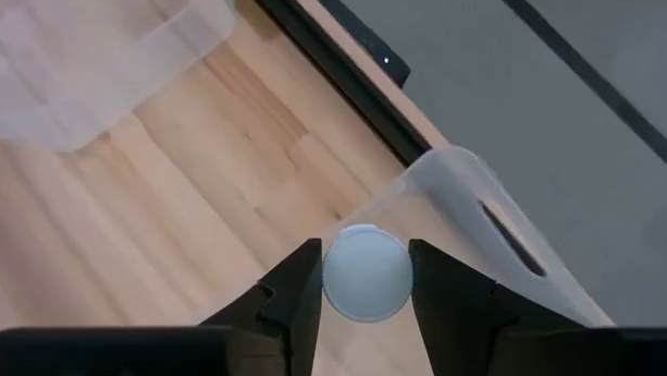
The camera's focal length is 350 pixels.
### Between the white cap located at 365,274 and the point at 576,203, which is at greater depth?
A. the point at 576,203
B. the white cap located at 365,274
A.

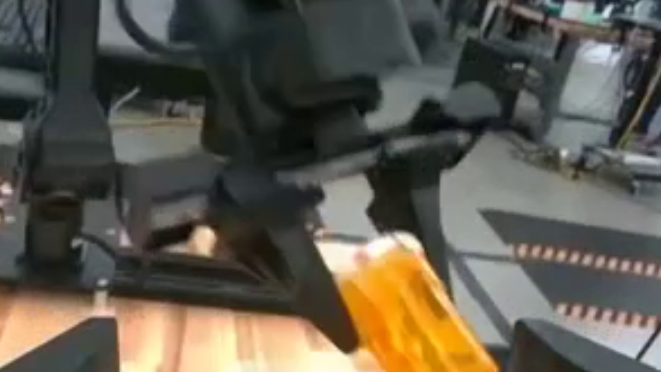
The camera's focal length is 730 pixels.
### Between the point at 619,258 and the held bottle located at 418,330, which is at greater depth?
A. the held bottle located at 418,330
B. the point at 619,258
B.

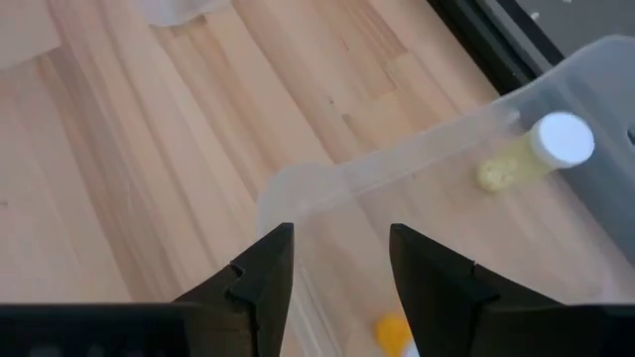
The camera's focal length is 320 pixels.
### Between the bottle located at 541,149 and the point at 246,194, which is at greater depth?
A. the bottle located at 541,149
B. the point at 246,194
B.

